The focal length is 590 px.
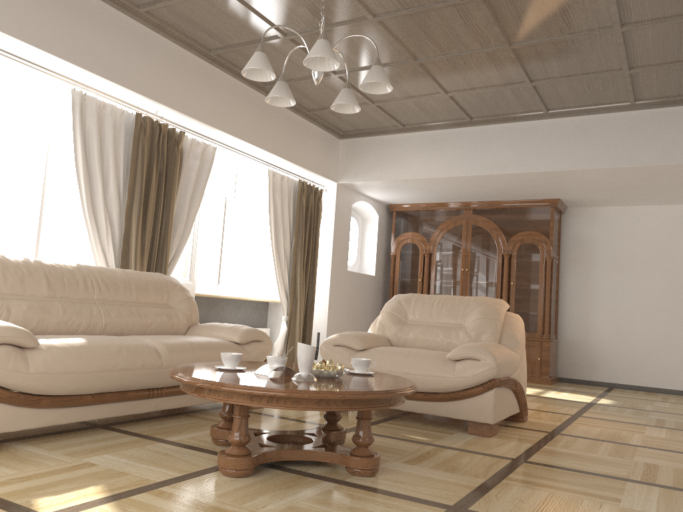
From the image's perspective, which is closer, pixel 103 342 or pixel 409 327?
pixel 103 342

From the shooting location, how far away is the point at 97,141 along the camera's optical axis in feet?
14.8

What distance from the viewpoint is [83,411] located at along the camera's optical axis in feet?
9.52

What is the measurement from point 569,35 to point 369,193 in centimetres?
376

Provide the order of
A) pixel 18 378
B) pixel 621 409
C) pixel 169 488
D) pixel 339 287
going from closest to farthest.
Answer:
pixel 169 488 → pixel 18 378 → pixel 621 409 → pixel 339 287

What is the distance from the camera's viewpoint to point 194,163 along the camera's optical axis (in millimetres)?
5435

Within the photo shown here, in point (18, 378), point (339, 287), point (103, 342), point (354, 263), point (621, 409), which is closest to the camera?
point (18, 378)

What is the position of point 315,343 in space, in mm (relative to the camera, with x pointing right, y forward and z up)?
(-314, 7238, -1073)

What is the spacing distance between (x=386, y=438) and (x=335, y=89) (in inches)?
145

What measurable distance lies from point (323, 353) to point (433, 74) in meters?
2.77

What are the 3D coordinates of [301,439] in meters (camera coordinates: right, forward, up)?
(-0.20, 2.90, -0.90)

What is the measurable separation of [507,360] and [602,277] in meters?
4.39

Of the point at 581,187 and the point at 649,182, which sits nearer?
the point at 649,182

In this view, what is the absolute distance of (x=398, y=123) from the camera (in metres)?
6.71

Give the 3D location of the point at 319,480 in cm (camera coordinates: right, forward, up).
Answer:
(-9, 246, -93)

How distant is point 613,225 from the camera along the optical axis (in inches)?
299

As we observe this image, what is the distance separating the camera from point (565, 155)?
6044mm

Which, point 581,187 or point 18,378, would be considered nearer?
point 18,378

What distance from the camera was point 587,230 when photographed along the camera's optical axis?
7739 millimetres

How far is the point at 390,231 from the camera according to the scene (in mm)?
8736

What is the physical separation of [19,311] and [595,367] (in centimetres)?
668

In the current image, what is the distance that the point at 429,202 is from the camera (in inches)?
322

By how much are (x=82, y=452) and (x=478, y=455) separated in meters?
1.95
